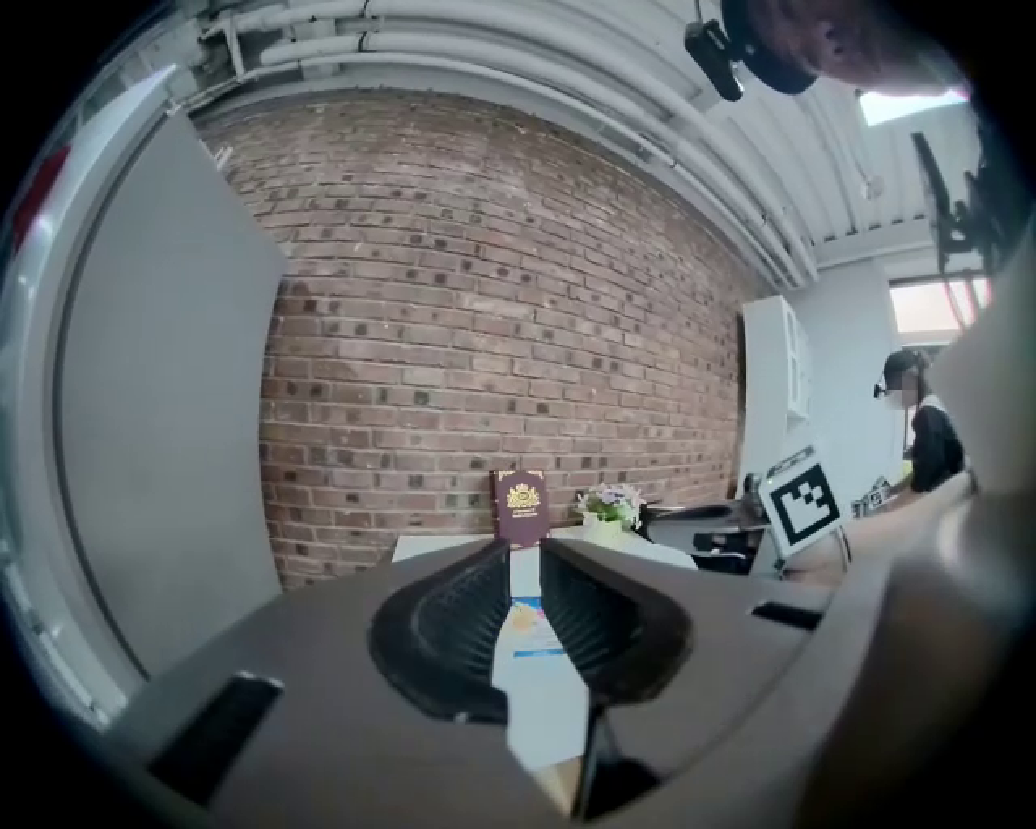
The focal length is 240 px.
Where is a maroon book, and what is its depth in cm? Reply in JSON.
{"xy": [520, 491], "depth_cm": 66.8}
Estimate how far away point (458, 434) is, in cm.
67.4
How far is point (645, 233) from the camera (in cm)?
90.0
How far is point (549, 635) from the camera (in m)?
0.337
